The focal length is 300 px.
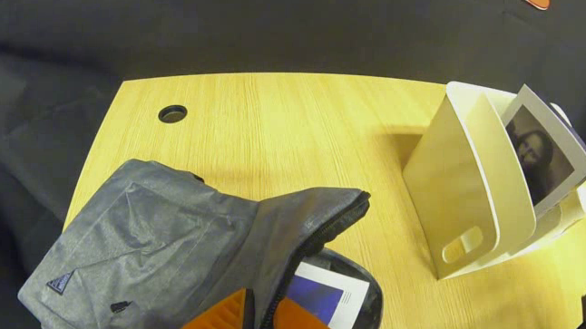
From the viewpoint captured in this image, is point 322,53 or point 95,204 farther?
point 322,53

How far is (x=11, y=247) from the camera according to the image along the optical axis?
481 mm

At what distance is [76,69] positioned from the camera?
0.49m

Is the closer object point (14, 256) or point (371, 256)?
point (371, 256)

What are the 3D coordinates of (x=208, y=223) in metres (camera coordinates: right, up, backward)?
(-0.105, -0.084, -0.343)

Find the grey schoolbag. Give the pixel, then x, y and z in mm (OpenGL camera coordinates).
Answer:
(148, 252), at (-172, -120, -303)

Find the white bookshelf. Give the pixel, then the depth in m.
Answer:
(465, 198), 0.331 m

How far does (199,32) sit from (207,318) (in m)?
0.57

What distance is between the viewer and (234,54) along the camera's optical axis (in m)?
0.57

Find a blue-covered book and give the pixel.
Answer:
[329,297]

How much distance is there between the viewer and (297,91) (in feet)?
2.01

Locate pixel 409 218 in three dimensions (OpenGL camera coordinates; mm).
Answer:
(193, -98, -442)

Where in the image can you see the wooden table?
(292, 124)

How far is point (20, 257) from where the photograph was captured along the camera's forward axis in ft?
1.66

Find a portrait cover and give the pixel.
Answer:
(546, 157)

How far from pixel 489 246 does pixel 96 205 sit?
19.63 inches

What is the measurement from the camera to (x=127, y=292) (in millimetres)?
267

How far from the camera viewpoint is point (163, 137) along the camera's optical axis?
1.600 feet

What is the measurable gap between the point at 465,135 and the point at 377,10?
367mm

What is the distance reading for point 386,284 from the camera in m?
0.36

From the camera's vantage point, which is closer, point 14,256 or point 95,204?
point 95,204

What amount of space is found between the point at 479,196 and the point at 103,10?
2.300 ft
